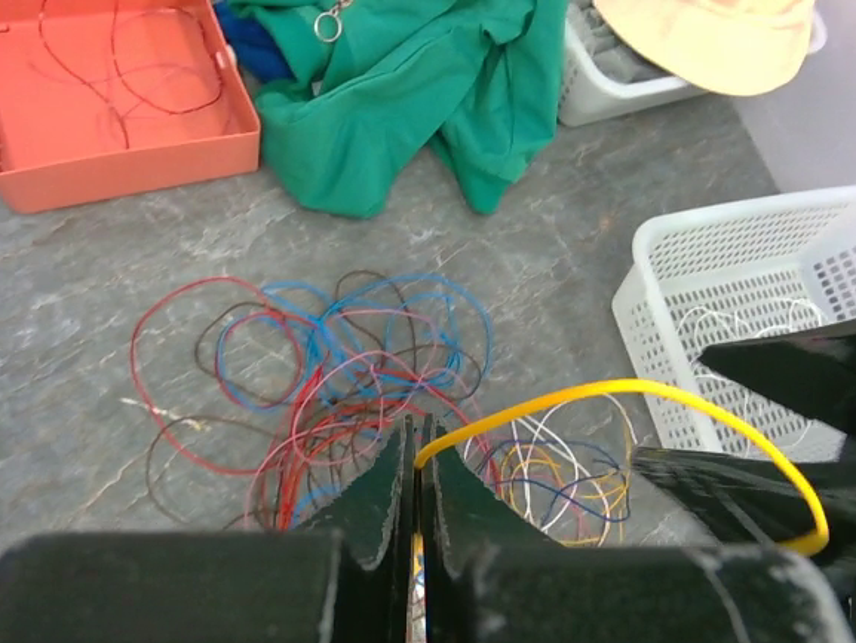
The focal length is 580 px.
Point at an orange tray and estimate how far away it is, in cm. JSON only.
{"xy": [94, 100], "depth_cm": 48.9}
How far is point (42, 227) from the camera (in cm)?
45.2
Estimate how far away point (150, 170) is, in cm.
45.6
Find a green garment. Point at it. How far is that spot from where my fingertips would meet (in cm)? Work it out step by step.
Where the fingertips would meet: pixel (420, 431), depth ≈ 14.9 cm
Green garment: pixel (459, 74), depth ≈ 51.2 cm
Forward = object depth - fingertip depth = 51.2 - 14.9 = 36.3 cm
Right of the fingertips ≈ 3.0 cm
Down from the fingertips ≈ -26.9 cm
Distance = √(forward² + right² + down²) = √(36.3² + 3.0² + (-26.9)²) = 45.3 cm
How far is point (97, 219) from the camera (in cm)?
46.6
